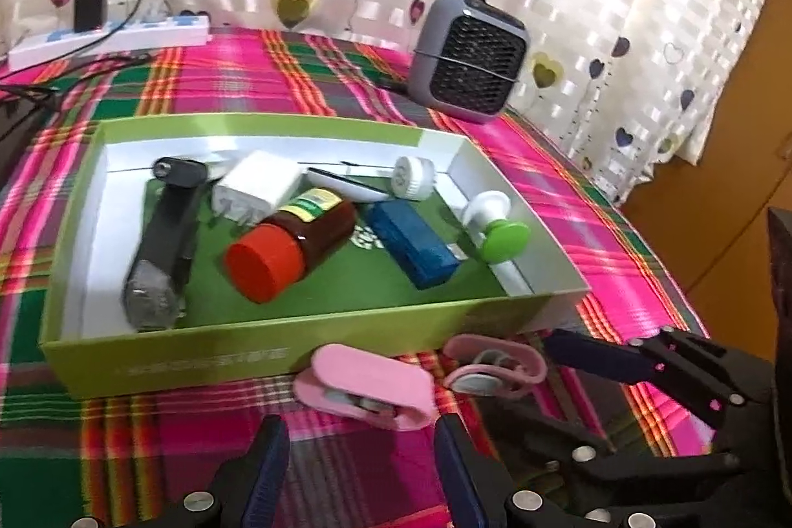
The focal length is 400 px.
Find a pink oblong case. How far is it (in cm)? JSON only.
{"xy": [366, 390], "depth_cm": 12.9}
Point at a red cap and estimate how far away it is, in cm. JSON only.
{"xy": [264, 263], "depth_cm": 13.9}
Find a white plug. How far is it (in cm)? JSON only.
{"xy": [259, 189], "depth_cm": 17.7}
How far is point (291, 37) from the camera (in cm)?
43.7
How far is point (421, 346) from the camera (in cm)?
16.4
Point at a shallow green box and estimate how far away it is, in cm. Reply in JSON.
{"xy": [243, 358], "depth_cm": 12.7}
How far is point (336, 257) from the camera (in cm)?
19.1
